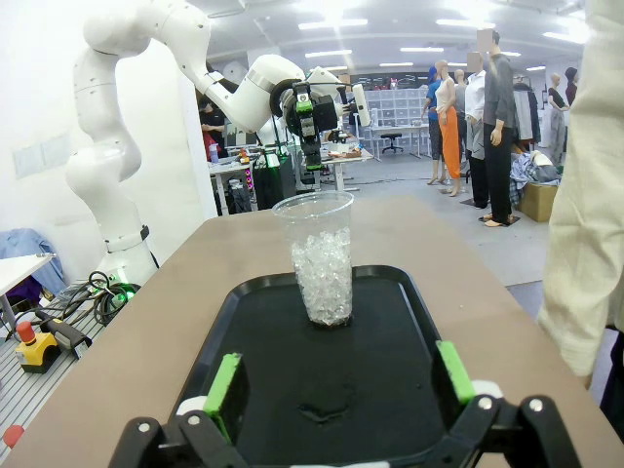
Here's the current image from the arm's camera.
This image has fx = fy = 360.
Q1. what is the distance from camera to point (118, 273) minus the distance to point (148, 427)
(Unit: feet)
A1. 2.3

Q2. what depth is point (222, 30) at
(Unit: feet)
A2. 13.4

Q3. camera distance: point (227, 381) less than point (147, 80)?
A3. Yes.

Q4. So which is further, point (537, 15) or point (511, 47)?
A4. point (511, 47)

